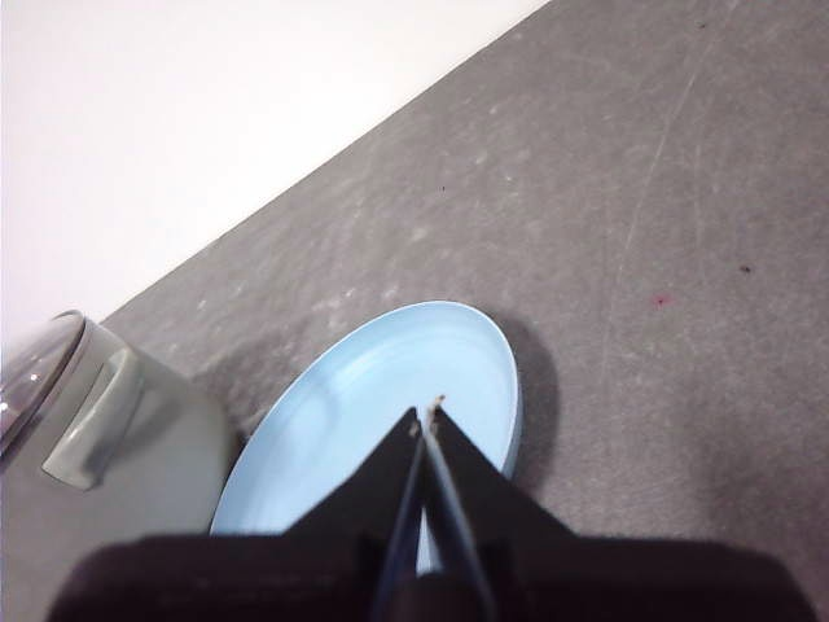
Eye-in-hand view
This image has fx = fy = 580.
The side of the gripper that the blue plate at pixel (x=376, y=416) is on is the left.
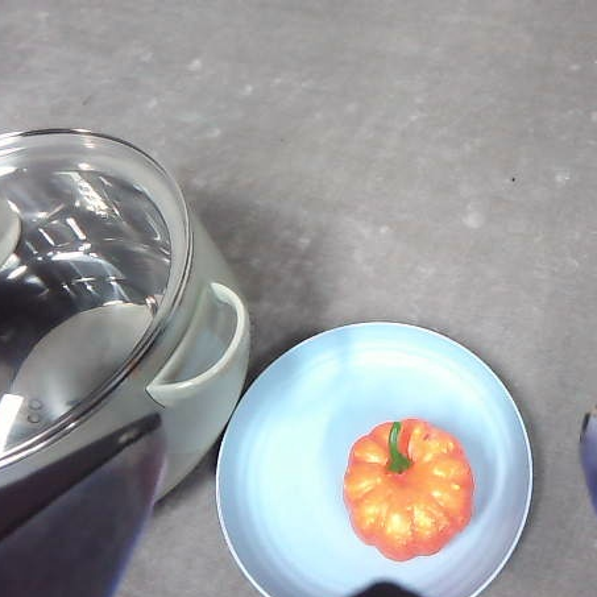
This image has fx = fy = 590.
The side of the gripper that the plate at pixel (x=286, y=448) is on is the left.
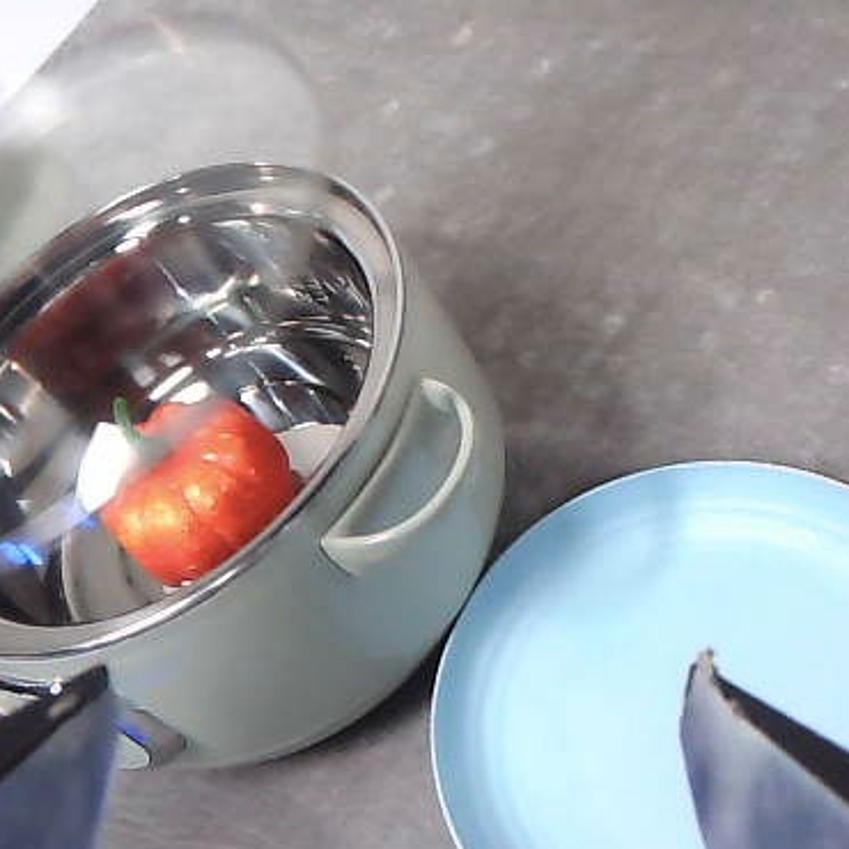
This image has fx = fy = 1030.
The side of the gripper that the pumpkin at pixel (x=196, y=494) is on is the left.
